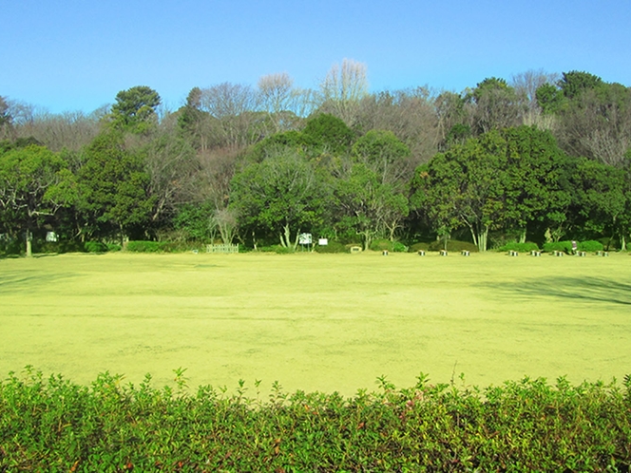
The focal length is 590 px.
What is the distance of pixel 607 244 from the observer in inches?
1725

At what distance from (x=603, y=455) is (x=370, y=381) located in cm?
412

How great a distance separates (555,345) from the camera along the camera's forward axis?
32.7 feet

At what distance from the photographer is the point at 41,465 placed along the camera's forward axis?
357cm

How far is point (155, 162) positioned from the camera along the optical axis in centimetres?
4926

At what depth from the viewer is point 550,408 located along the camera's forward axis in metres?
4.35

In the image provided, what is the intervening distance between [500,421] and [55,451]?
2.89 meters

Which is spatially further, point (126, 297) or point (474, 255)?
point (474, 255)

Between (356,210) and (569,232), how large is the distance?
663 inches

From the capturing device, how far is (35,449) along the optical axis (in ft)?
11.8

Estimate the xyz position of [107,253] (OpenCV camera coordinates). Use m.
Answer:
(-15.92, 1.27, 44.95)

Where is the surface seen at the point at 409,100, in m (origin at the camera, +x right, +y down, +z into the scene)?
(10.74, -15.67, 68.14)

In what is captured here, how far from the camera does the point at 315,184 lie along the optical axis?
4292cm

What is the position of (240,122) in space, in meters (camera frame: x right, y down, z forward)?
(-8.23, -12.52, 64.95)

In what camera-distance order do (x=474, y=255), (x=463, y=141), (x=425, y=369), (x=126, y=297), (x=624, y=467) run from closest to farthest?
1. (x=624, y=467)
2. (x=425, y=369)
3. (x=126, y=297)
4. (x=474, y=255)
5. (x=463, y=141)

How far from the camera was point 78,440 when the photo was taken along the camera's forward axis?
3710 mm

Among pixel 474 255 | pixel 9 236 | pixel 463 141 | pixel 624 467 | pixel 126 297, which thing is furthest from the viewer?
pixel 463 141

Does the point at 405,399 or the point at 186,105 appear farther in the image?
the point at 186,105

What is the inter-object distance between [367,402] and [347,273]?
66.3ft

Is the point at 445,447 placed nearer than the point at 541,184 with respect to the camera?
Yes

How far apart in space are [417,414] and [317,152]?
148 feet

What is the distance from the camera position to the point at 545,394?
14.7ft

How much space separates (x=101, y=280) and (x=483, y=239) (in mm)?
30409
